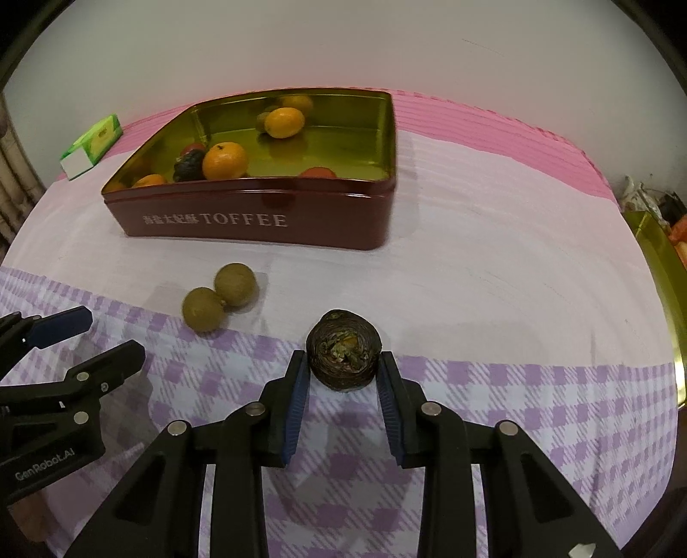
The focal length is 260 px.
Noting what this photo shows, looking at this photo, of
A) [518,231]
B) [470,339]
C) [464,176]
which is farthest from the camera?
[464,176]

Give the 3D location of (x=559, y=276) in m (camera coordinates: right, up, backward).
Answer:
(0.171, 0.011, -0.155)

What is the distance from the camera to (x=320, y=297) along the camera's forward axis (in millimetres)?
147

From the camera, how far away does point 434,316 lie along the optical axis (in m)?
0.141

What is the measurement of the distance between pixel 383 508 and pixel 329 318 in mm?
97

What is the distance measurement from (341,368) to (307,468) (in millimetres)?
51

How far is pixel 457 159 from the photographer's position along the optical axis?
227 millimetres

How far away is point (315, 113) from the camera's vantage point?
239 millimetres

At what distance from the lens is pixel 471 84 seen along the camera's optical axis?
0.930 feet

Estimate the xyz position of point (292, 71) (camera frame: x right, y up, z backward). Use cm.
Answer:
(-7.9, 35.9, -31.5)

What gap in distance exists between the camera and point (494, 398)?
0.380 ft

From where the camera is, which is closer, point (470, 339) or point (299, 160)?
point (470, 339)

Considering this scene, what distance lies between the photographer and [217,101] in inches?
8.80

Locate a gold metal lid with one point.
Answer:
(661,266)

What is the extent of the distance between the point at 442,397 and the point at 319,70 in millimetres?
459

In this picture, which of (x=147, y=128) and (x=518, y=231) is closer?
(x=518, y=231)

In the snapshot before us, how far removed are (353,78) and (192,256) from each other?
0.372 m

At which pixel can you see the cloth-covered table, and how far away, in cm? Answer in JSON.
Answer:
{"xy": [493, 274], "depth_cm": 15.5}

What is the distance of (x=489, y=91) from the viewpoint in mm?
283
